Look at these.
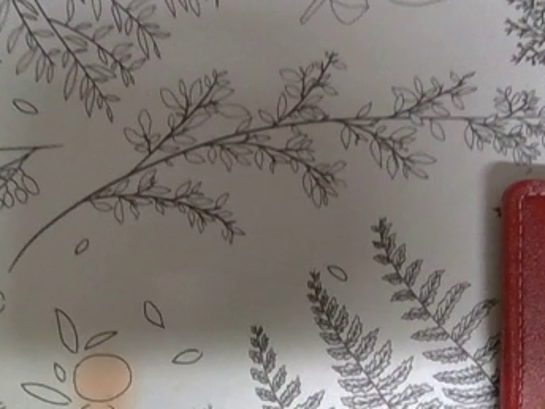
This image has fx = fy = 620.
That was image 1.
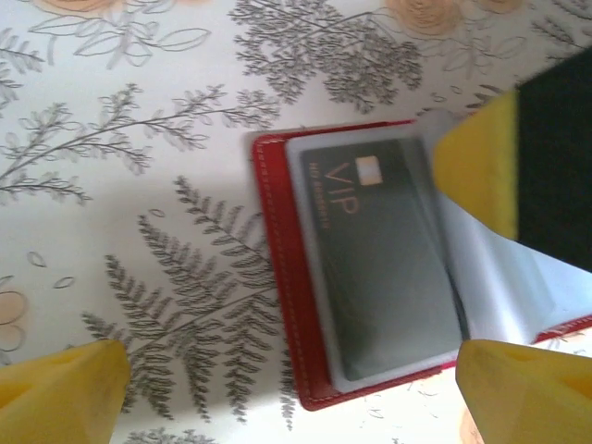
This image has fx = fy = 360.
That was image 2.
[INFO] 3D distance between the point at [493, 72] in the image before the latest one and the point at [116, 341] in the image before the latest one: 10.8 centimeters.
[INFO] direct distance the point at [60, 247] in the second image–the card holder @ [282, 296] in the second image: 8.1 centimeters.
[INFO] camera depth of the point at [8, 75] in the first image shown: 13.7 centimeters.
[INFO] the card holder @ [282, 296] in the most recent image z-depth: 13.4 centimeters.
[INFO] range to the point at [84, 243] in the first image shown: 13.9 centimeters.
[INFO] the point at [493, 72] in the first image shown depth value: 14.5 centimeters.
